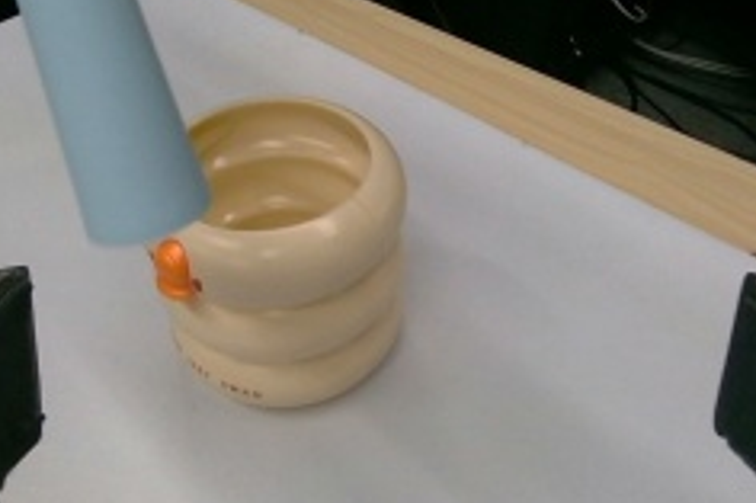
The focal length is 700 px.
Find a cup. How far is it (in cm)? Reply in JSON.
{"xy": [296, 251], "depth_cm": 23.3}
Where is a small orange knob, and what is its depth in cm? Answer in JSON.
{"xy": [174, 273], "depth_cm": 23.7}
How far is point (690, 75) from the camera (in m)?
1.58
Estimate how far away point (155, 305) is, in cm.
34.3
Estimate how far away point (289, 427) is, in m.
0.29
